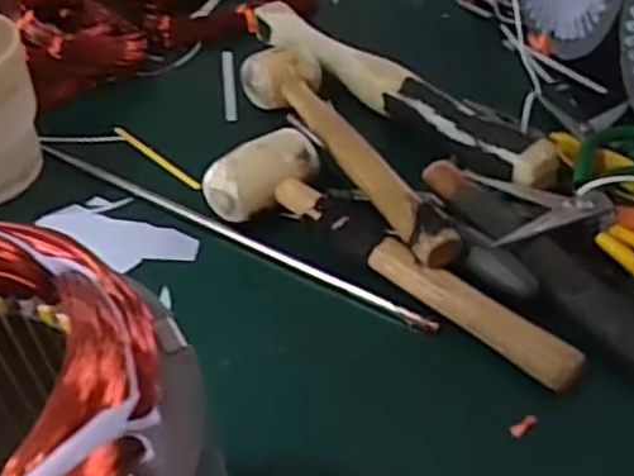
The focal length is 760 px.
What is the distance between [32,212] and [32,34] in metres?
0.21

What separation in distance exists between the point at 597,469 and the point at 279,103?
345mm

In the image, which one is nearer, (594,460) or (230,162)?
(594,460)

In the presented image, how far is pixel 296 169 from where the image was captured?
1.644ft

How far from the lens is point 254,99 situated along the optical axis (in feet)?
1.97

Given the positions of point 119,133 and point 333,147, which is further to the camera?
point 119,133

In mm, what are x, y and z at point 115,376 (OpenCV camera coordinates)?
(-54, 37, 204)

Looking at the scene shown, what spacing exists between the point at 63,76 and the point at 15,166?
0.15 meters

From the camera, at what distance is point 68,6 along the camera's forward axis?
2.388ft

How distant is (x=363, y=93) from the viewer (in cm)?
59.2

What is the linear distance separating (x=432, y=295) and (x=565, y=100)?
270mm

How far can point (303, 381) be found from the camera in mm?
422

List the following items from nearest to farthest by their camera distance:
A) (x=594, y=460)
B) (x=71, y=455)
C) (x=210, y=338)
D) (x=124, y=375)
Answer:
(x=71, y=455) < (x=124, y=375) < (x=594, y=460) < (x=210, y=338)

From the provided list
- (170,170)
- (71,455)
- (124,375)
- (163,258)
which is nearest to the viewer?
(71,455)

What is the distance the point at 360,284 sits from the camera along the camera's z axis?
1.470ft

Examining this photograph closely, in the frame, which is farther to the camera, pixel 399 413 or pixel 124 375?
pixel 399 413

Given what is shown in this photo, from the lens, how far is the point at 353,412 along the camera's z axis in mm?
408

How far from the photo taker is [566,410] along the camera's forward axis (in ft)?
1.30

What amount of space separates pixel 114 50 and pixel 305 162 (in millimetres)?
271

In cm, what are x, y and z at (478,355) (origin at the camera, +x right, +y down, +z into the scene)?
(8.9, 6.4, 41.5)

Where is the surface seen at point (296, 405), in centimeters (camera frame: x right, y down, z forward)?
(-1.1, 9.2, 41.7)

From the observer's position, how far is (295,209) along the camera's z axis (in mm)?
483
